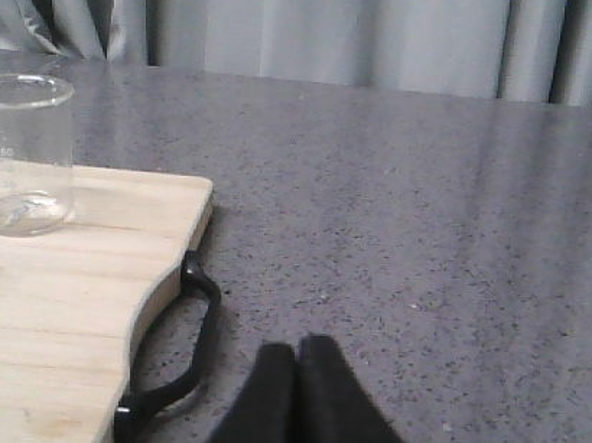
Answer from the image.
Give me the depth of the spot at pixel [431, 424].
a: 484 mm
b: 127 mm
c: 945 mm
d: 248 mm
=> d
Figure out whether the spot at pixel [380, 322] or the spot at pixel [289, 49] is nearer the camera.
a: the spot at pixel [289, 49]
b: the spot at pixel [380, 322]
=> b
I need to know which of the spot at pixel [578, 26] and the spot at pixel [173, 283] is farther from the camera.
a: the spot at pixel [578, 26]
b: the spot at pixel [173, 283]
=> a
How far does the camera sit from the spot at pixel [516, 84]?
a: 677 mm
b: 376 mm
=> a
